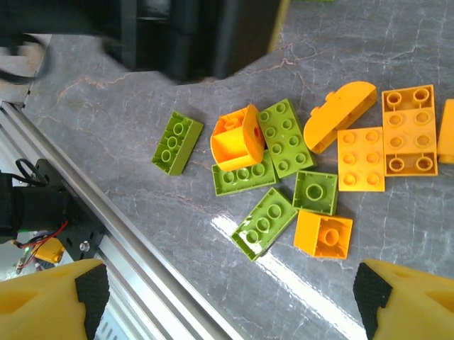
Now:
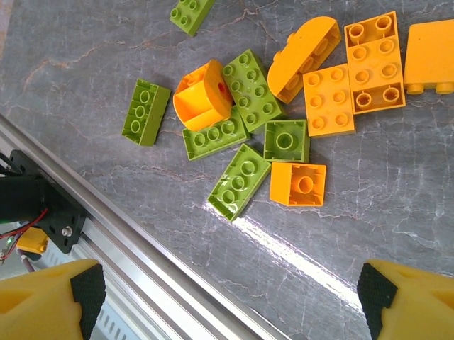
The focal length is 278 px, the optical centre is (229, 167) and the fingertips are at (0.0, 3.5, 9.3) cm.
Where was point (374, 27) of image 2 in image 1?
[412, 98]
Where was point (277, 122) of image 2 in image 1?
[308, 173]
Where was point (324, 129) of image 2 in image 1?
[354, 186]
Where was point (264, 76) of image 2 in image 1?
[299, 126]
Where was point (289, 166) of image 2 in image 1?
[317, 219]
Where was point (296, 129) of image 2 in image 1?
[326, 181]
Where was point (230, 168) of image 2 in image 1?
[257, 209]
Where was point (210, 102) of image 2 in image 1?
[247, 148]
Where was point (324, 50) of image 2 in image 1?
[360, 110]
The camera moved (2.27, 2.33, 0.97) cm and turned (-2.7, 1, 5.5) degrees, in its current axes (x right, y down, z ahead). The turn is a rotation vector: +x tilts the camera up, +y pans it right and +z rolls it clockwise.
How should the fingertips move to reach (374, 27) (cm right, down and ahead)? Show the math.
Same point in image 1: (412, 98)
Lens distortion: small
With the camera's turn undone = (412, 98) rotated by (2.7, -1, -5.5) degrees = (400, 68)
Shift in y = 68 - 27 = 41 px
Pixels from centre = 68 - 167 = -99 px
Depth = (focal length · move down - pixels from centre · move ahead) / shift = (278 · 2.33 - (-99) · 0.97) / 41 = (647.74 - (-96.03)) / 41 = 743.77 / 41 = 18.1 cm
Right of the camera ≈ 9.6 cm
Down from the camera ≈ -9.2 cm
From the fingertips = (right, down, depth) - fingertips = (9.6, -9.2, 18.1) - (0.0, 3.5, 9.3) = (9.6, -12.7, 8.8) cm
Is that point where the fingertips would close? no
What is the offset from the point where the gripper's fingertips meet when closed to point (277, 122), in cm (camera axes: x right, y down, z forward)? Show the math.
Same point in image 1: (308, 173)
Lens distortion: small
With the camera's turn undone = (308, 173) rotated by (2.7, -1, -5.5) degrees = (302, 153)
Shift in y = 153 - 122 = 31 px
Pixels from centre = 153 - 167 = -14 px
Depth = (focal length · move down - pixels from centre · move ahead) / shift = (278 · 2.33 - (-14) · 0.97) / 31 = (647.74 - (-13.58)) / 31 = 661.32 / 31 = 21.3 cm
Right of the camera = (x - centre x) · depth / focal length = (277 - 229) · 21.3 / 278 = 3.7 cm
Down from the camera = (y - centre y) · depth / focal length = (122 - 167) · 21.3 / 278 = -3.4 cm
From the fingertips = (right, down, depth) - fingertips = (3.7, -3.4, 21.3) - (0.0, 3.5, 9.3) = (3.7, -6.9, 12.0) cm
Is that point where the fingertips would close? no
